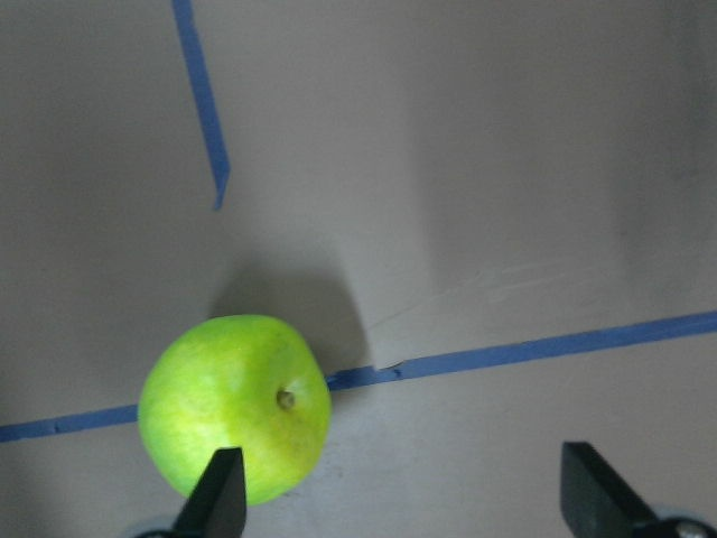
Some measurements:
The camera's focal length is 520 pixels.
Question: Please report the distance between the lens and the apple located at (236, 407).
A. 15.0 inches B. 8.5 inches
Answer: B. 8.5 inches

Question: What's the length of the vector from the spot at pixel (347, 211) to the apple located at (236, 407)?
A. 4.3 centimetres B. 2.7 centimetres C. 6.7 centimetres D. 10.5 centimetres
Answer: D. 10.5 centimetres

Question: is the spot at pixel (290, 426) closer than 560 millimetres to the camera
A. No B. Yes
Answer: B. Yes

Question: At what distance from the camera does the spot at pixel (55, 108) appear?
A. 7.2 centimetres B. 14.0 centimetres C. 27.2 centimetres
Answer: C. 27.2 centimetres

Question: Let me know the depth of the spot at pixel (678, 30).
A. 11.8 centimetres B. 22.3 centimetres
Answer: B. 22.3 centimetres

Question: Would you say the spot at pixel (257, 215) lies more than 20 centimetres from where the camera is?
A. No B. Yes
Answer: B. Yes

